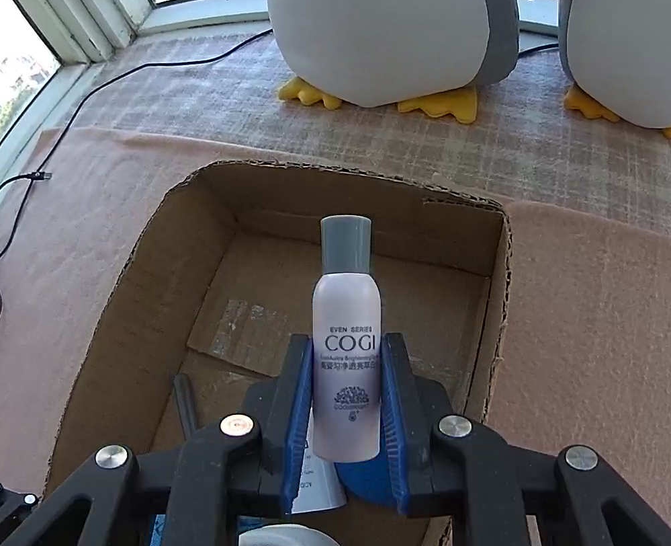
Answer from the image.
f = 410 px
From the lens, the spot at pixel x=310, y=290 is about 8.9 in away.
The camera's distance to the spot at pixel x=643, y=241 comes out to 7.5 in.
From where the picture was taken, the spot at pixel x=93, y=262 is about 11.5 in away.
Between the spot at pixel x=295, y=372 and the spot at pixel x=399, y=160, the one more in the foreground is the spot at pixel x=295, y=372.
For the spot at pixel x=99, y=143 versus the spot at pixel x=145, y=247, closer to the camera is the spot at pixel x=145, y=247.
